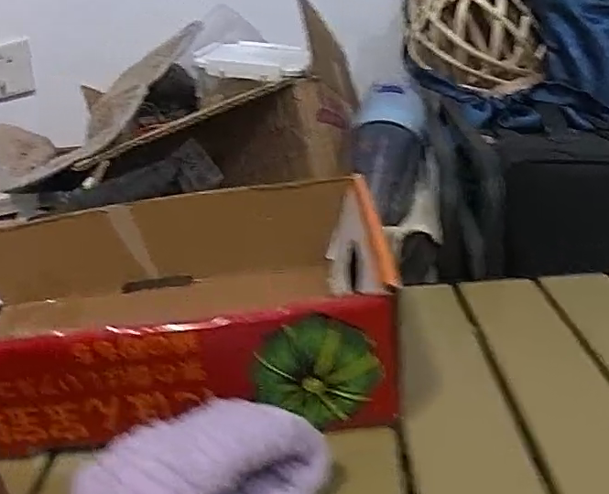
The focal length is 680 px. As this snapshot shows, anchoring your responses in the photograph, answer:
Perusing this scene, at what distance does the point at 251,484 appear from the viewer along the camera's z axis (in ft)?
0.82

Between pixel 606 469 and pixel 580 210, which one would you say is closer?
pixel 606 469

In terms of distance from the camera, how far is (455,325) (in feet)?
1.37

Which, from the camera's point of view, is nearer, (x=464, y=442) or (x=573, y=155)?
(x=464, y=442)

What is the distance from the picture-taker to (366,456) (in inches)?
11.81

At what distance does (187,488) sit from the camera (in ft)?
0.74

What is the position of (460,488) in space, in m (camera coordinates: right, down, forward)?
(0.066, 0.102, 0.270)

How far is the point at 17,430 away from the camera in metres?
0.32

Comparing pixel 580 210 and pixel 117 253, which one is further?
pixel 580 210

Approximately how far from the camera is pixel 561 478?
26.6cm

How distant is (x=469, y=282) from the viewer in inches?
18.93

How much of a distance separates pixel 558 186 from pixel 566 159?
0.03m

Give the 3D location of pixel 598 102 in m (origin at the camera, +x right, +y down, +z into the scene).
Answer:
(0.359, -0.190, 0.783)

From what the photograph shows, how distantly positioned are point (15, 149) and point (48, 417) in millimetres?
486

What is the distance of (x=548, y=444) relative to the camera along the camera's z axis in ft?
0.95

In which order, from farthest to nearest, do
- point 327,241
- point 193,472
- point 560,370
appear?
point 327,241, point 560,370, point 193,472

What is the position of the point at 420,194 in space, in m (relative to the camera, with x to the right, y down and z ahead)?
(0.103, -0.048, 0.603)

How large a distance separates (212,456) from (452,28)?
0.74 metres

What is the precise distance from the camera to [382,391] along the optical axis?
1.019 ft

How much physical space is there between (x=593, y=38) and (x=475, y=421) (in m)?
0.64

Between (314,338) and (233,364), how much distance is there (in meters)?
0.04

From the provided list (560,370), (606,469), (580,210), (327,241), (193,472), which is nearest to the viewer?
(193,472)

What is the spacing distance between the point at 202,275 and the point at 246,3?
1.974 ft
